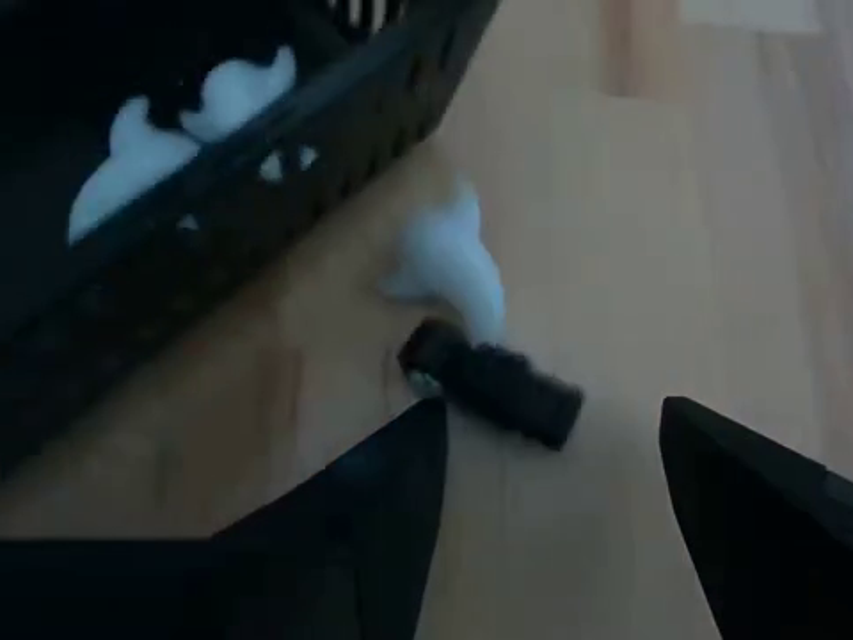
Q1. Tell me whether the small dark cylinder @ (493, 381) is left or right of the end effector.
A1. left

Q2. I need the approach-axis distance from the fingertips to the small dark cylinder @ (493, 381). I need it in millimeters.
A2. approx. 7 millimeters

